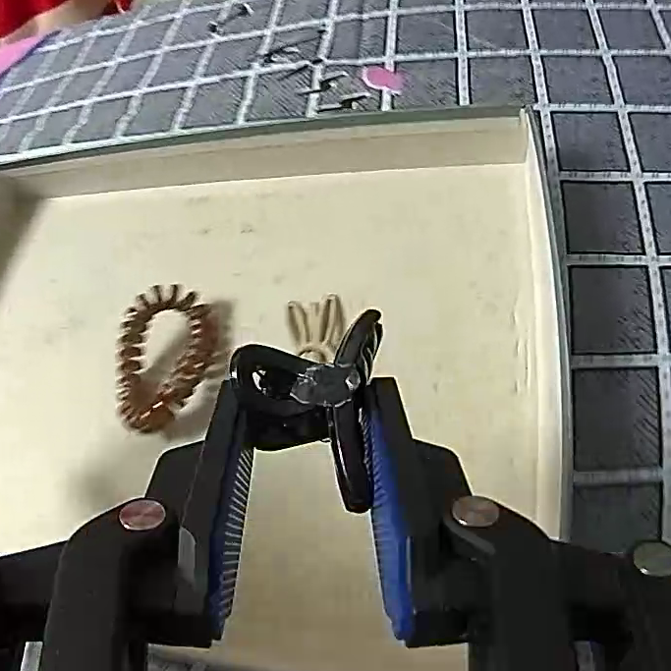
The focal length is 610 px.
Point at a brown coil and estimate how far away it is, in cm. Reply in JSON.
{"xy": [141, 409], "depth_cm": 22.7}
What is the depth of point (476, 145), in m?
0.249
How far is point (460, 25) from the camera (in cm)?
31.7
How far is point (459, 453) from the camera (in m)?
0.196
